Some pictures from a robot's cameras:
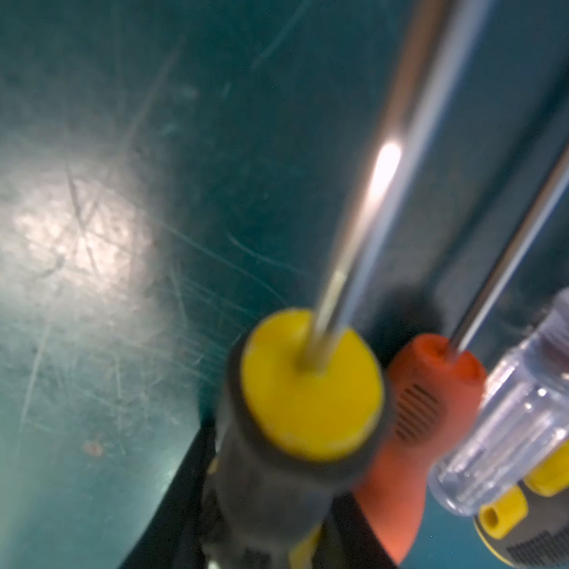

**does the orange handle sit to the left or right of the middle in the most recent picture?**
right

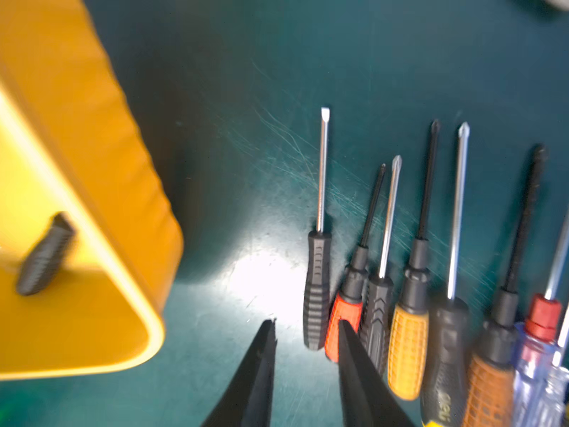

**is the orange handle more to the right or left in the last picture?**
right

